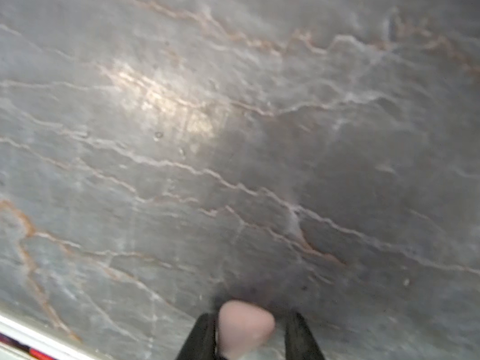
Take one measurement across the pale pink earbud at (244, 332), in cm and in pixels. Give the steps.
Physical size ~ 1.6 cm
Edge pixels: (225, 302), (255, 349)
Size in the image = sqrt((255 - 225)**2 + (349 - 302)**2) = 56 px
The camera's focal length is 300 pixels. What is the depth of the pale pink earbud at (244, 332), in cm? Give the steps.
Depth = focal length * physical size / size in the image = 300 * 1.6 / 56 = 8.6 cm
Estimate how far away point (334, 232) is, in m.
0.08
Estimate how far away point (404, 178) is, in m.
0.07
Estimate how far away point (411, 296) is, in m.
0.09
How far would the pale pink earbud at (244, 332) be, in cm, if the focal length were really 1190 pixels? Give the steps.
Depth = focal length * physical size / size in the image = 1190 * 1.6 / 56 = 34.0 cm
